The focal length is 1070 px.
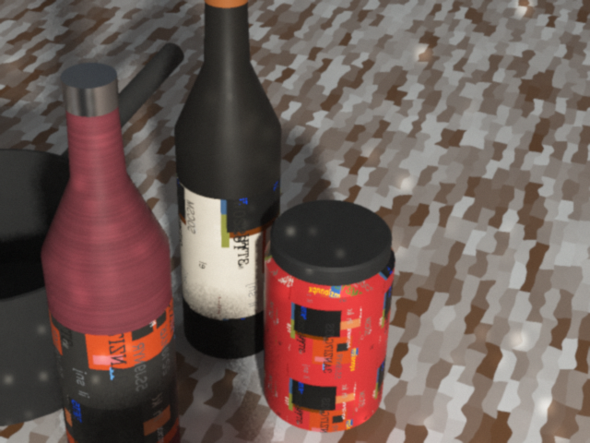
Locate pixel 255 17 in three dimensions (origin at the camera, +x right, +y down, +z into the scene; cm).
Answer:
(-5.0, -25.7, 134.9)

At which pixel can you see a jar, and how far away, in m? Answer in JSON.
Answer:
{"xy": [326, 314], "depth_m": 0.700}

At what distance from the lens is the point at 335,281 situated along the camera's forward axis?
27.12 inches

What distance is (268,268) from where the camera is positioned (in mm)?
715

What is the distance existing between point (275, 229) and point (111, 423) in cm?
16.6

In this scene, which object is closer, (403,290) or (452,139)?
(403,290)

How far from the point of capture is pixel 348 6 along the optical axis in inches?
54.46

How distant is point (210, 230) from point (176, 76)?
0.490m

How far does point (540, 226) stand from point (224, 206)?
0.368 metres

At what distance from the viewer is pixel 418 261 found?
94.1 cm

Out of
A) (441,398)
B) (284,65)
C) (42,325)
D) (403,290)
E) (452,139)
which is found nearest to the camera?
(42,325)

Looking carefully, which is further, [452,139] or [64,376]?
[452,139]

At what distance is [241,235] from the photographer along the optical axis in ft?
2.511

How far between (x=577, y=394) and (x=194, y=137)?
350mm

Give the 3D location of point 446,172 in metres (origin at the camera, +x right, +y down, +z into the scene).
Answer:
(0.151, -0.049, 1.063)

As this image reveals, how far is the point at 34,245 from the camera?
91.0 centimetres

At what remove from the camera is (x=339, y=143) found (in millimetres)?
1103

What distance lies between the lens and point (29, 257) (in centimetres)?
91.7
